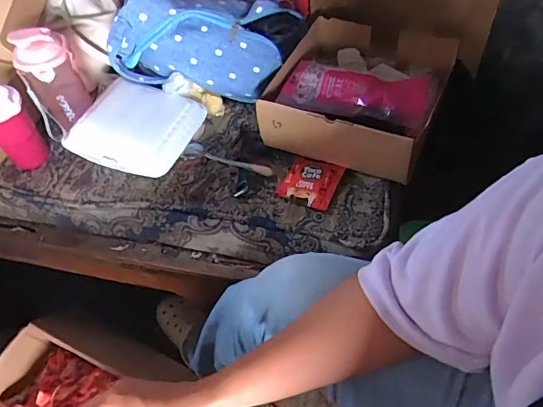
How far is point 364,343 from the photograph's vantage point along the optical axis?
0.420 meters

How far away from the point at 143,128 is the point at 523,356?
0.613m

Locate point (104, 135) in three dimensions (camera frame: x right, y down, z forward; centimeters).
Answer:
(-25.7, -10.5, 71.2)

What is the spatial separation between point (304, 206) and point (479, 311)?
399 millimetres

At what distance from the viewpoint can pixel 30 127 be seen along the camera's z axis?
2.433 ft

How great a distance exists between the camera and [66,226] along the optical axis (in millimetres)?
768

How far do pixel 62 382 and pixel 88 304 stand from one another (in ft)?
0.561

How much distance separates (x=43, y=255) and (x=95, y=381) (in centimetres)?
24.3

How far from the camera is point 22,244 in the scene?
0.784 meters

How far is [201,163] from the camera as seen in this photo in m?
0.776

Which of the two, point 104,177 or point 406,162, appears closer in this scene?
point 406,162

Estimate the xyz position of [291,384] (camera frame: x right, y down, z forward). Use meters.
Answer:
(0.018, 0.164, 0.415)

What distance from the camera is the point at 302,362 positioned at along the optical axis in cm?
41.5

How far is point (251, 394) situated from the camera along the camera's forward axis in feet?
1.334

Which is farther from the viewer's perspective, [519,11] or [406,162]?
[519,11]

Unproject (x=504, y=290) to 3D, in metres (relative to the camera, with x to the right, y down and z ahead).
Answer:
(0.147, 0.055, 0.286)

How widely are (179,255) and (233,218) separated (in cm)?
11.3

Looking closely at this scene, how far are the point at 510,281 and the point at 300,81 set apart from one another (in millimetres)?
552

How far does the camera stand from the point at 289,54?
784 mm

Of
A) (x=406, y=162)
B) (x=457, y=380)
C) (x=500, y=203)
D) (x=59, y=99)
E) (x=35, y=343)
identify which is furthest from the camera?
(x=35, y=343)

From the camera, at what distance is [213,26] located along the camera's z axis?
731mm

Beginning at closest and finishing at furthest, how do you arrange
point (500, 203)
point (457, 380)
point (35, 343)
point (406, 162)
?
point (500, 203) < point (457, 380) < point (406, 162) < point (35, 343)

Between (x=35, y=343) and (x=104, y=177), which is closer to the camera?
(x=104, y=177)
